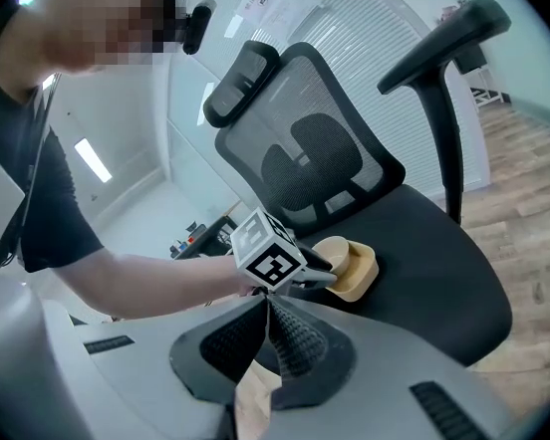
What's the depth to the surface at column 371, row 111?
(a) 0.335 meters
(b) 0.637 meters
a
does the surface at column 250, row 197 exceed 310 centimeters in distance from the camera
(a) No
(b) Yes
a
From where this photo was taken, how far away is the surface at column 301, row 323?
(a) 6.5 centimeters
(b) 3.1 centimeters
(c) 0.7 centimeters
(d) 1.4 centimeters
a
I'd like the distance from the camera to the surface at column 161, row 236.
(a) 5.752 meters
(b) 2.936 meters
b
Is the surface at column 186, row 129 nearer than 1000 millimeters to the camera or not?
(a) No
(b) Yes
a
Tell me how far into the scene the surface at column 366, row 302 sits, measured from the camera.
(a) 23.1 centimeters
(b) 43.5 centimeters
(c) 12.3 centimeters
a
